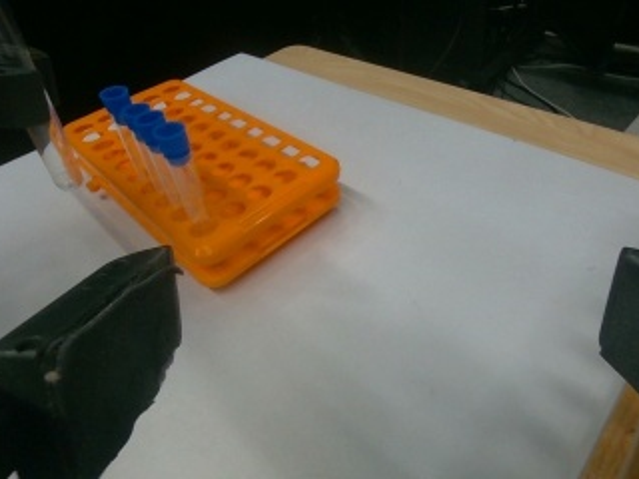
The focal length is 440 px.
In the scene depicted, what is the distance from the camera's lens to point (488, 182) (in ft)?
1.130

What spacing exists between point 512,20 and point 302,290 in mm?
1751

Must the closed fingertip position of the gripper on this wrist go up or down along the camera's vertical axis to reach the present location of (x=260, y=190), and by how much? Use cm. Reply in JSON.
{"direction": "up", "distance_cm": 4.0}

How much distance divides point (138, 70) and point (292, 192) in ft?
3.154

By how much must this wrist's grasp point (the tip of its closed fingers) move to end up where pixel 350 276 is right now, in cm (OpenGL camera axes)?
(0.6, -1.9, -18.4)

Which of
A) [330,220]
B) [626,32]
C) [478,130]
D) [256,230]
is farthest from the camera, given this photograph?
[626,32]

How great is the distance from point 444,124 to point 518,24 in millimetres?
1596

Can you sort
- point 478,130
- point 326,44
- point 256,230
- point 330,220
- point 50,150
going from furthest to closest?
point 326,44, point 478,130, point 330,220, point 256,230, point 50,150

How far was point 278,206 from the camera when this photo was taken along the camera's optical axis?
28.7 centimetres

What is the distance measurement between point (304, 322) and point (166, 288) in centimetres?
19.8

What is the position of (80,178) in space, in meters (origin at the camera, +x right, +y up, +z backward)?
(-0.120, 0.031, -0.225)

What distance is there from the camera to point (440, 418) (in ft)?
0.721

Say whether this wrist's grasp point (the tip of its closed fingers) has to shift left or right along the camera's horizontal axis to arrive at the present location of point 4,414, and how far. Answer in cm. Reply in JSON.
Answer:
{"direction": "left", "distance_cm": 5.6}

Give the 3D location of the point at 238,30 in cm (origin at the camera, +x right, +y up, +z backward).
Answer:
(-24.1, 62.8, -131.6)

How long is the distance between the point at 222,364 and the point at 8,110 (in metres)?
0.164

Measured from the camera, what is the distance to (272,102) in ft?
1.597

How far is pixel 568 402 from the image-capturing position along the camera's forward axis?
0.215 metres

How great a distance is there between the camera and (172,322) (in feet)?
0.276

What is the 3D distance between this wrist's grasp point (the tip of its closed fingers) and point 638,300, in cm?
5.6

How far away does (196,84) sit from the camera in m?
0.544

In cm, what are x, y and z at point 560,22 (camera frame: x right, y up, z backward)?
(99.5, 89.6, -172.5)

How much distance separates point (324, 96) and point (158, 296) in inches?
17.24

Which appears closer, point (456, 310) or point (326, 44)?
point (456, 310)

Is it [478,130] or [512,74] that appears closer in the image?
[478,130]

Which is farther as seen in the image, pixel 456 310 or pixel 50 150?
pixel 456 310

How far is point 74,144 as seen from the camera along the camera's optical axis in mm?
374

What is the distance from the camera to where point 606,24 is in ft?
4.396
